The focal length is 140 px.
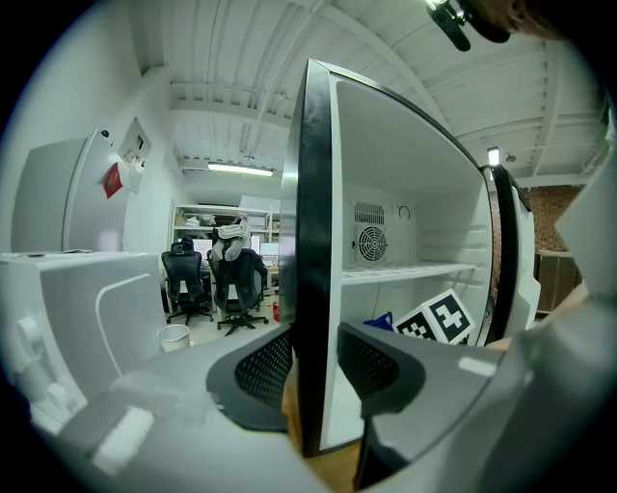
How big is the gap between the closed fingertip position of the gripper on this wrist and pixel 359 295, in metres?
0.253

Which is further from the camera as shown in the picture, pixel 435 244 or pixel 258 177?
pixel 258 177

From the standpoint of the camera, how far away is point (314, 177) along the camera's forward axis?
87 millimetres

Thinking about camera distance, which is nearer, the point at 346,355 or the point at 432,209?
the point at 346,355

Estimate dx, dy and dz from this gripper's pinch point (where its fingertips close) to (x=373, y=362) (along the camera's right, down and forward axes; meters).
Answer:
(0.023, 0.005, -0.049)

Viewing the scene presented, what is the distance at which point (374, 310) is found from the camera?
0.347 meters

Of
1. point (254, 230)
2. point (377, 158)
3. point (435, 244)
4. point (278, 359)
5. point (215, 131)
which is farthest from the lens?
point (254, 230)

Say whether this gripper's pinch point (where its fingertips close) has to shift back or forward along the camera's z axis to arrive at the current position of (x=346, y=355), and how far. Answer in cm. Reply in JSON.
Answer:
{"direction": "back", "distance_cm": 2.8}

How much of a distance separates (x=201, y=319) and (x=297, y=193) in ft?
8.783

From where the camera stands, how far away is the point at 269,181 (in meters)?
3.314

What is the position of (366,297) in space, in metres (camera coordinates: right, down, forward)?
(0.132, 0.117, 0.341)

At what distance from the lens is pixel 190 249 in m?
1.597

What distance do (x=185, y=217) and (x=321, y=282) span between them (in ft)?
12.128

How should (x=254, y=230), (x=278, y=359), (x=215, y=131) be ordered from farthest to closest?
(x=254, y=230) > (x=215, y=131) > (x=278, y=359)

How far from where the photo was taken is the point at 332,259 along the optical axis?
0.091 metres

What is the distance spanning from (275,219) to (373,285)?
326.9 centimetres

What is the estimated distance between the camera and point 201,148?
2.080 meters

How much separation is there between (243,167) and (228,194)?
1.361 meters

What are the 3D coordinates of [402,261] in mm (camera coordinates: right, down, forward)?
(241, 31, 360)

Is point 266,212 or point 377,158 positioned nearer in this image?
point 377,158

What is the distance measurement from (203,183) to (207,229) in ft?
4.272

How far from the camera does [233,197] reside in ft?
11.188

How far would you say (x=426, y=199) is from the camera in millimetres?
340

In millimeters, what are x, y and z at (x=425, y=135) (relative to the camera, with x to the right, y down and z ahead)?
(153, -158, 138)

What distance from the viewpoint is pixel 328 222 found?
0.295 ft

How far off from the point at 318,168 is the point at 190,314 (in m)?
2.761

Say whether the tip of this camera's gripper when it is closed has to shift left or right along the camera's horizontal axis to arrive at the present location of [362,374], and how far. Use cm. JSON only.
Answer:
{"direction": "right", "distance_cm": 2.0}
